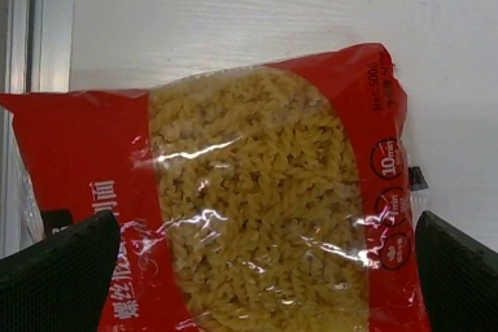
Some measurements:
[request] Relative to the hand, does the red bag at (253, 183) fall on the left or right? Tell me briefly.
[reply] The answer is left.
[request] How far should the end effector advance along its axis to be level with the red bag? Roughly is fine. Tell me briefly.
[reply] Looks like 8 cm.
